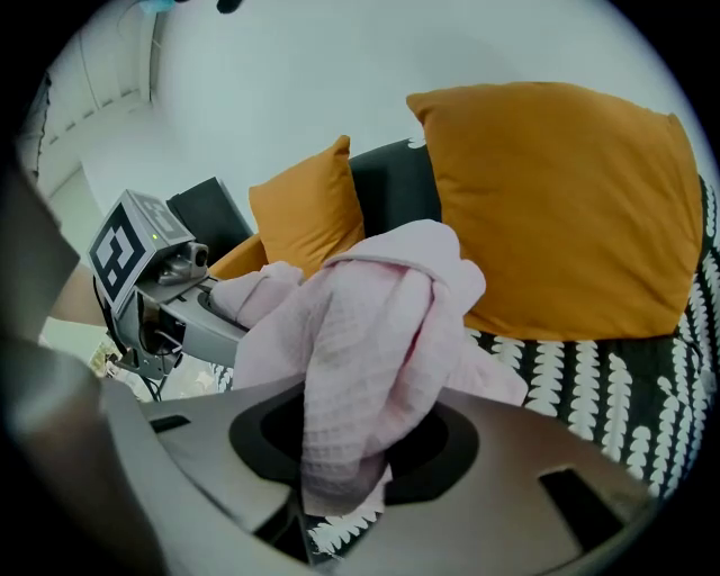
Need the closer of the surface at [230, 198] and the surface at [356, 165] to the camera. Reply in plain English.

The surface at [356, 165] is closer to the camera.

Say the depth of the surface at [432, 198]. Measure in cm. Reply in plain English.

30.9 centimetres from the camera.

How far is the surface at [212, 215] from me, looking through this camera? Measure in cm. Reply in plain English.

Roughly 93.1 centimetres from the viewpoint.

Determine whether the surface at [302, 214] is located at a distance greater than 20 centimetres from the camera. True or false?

true

